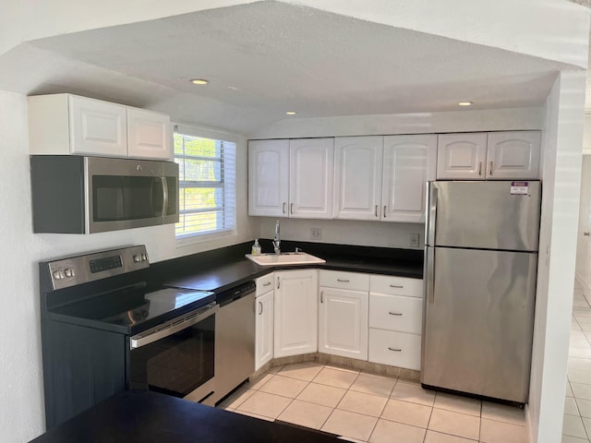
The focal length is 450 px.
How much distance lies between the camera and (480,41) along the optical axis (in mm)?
1734

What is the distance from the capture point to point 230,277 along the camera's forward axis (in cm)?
321

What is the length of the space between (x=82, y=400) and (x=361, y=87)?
7.46ft

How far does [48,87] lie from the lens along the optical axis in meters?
2.24

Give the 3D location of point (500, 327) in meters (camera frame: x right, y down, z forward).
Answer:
(1.43, 0.74, 3.10)

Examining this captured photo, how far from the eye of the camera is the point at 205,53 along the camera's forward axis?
194cm

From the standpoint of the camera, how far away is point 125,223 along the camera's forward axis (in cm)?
241

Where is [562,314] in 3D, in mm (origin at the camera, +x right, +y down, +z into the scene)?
(1370, 476, 2283)

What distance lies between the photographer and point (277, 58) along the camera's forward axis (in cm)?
202

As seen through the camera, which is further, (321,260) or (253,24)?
(321,260)

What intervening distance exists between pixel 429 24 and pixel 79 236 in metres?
2.10

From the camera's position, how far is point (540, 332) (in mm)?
2557

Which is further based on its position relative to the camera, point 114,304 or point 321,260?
point 321,260

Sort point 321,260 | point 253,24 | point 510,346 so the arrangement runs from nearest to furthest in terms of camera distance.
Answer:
point 253,24 < point 510,346 < point 321,260

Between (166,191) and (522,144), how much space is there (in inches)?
102

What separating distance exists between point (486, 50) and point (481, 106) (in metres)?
1.56

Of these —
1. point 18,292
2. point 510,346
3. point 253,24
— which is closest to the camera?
point 253,24

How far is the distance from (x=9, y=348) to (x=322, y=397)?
204cm

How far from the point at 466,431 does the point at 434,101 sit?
2196 millimetres

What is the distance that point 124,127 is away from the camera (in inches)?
94.9

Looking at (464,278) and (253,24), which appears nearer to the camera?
(253,24)

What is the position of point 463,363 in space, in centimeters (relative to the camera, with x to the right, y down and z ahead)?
(121, 102, 322)

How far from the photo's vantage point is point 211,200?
3896 millimetres
